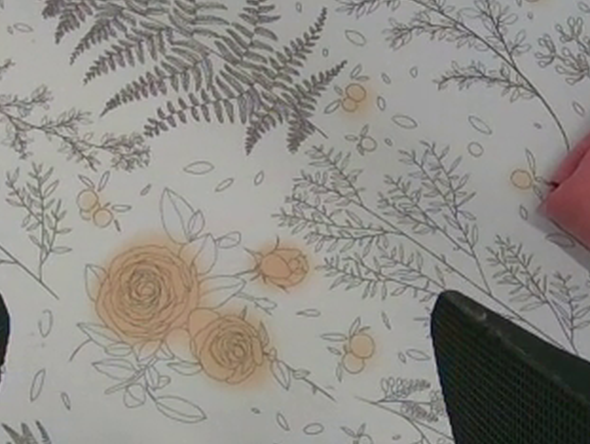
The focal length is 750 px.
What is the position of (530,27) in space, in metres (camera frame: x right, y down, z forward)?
(0.104, -0.086, 0.340)

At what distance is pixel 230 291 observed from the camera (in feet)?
0.995

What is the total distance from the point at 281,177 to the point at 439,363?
0.581ft

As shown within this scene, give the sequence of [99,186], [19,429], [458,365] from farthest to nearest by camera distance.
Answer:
[99,186] → [19,429] → [458,365]

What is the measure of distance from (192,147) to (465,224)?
11.9 cm

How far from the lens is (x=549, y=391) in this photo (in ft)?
0.328

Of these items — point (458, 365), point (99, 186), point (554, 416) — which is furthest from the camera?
point (99, 186)

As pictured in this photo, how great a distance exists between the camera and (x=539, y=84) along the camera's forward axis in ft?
1.089

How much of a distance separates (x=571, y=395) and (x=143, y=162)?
0.814 feet

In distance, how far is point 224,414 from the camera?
0.290m

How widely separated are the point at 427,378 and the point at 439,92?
0.402 feet

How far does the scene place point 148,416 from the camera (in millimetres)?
289

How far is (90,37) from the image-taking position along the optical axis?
33.3 centimetres

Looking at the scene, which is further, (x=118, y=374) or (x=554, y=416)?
(x=118, y=374)

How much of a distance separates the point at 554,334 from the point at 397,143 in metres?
0.099

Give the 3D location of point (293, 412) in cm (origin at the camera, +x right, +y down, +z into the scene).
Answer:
(-0.1, 7.4, 29.1)

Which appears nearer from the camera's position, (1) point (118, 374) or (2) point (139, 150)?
(1) point (118, 374)

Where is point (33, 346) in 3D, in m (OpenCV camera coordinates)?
(-0.106, 0.050, 0.295)

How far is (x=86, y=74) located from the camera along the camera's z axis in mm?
328

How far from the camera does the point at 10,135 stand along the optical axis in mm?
319

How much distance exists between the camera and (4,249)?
12.01 inches

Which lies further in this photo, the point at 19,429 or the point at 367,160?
the point at 367,160

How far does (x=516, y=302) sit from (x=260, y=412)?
0.363ft
